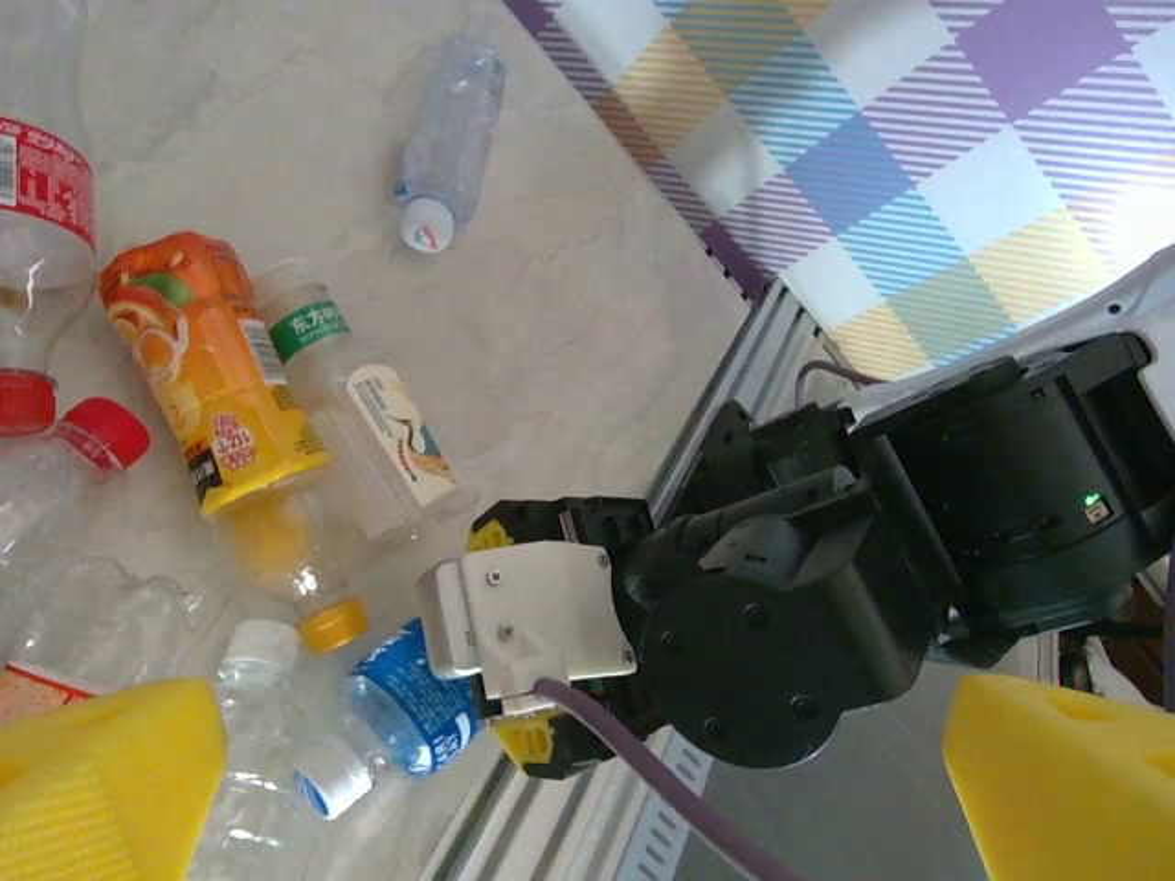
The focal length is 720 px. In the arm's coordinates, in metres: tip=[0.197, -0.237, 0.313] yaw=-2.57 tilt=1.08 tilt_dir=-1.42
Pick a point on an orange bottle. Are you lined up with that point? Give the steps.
Orange bottle: pixel (177, 294)
Going straight down, the gripper lands at: (165, 788)
Offset right in the image ≈ -0.051 m
Offset up in the image ≈ 0.196 m
Image right, in the arm's axes = (cos(yaw), sin(yaw)) = (cos(-2.57), sin(-2.57)) = (-0.841, -0.541)
Image up, in the arm's axes = (-sin(yaw), cos(yaw)) = (0.541, -0.841)
Move = offset right × image right + offset up × image up = -0.051 × (-0.841, -0.541) + 0.196 × (0.541, -0.841) = (0.149, -0.137) m
New position = tip + move = (0.197, -0.237) + (0.149, -0.137) = (0.346, -0.374) m
Distance to move = √(0.149² + (-0.137)²) = 0.202 m
Lined up (within 0.02 m)? 0.202 ≥ 0.02, so no
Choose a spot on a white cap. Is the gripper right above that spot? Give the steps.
White cap: pixel (426, 230)
Going straight down, the gripper lands at: (165, 788)
Offset right in the image ≈ 0.070 m
Offset up in the image ≈ 0.321 m
Image right, in the arm's axes = (cos(yaw), sin(yaw)) = (cos(-2.57), sin(-2.57)) = (-0.841, -0.541)
Image up, in the arm's axes = (-sin(yaw), cos(yaw)) = (0.541, -0.841)
Move = offset right × image right + offset up × image up = 0.070 × (-0.841, -0.541) + 0.321 × (0.541, -0.841) = (0.115, -0.308) m
New position = tip + move = (0.197, -0.237) + (0.115, -0.308) = (0.312, -0.545) m
Distance to move = √(0.115² + (-0.308)²) = 0.329 m
Lined up (within 0.02 m)? 0.329 ≥ 0.02, so no
